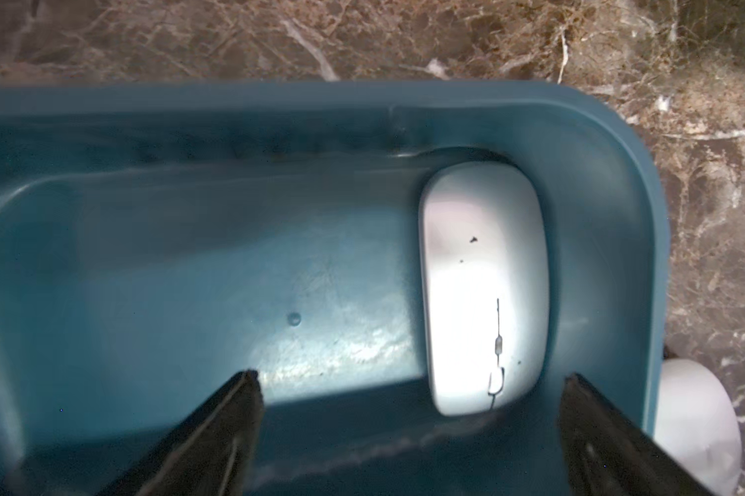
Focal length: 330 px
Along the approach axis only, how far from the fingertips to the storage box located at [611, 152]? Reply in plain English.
About 3.1 centimetres along the axis.
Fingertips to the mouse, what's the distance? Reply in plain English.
5.5 centimetres from the fingertips.
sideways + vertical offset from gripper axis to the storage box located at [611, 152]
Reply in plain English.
The gripper should go 6.0 centimetres to the right and 5.6 centimetres up.
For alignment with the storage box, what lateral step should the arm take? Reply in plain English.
Probably 6.0 centimetres to the right.
